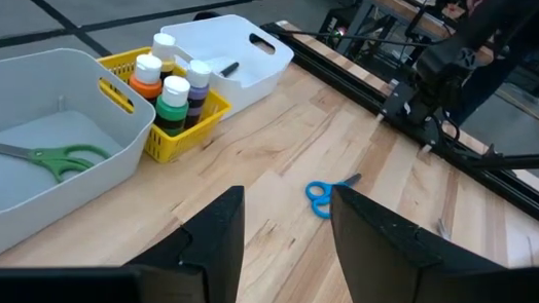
To center on the yellow basket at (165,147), the arm must translate left.
Measured sideways from the fingers, the position of the cap at (176,84) is 3.9 in to the left.
Along the gripper's pointing direction, the yellow basket lies ahead of the fingertips by 9.5 in.
